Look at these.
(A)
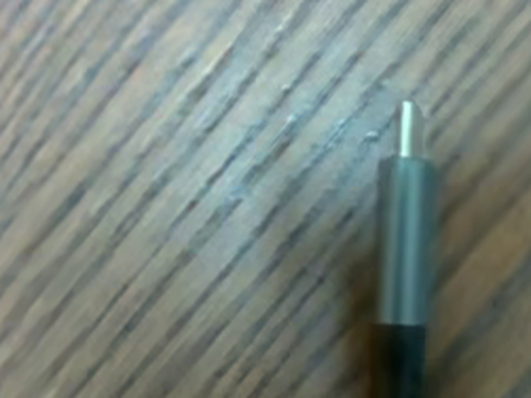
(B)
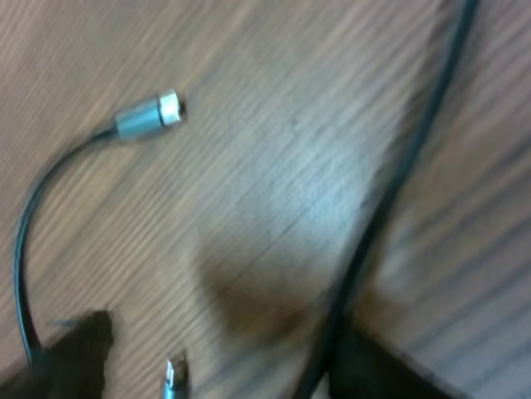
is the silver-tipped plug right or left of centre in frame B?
left

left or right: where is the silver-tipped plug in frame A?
right

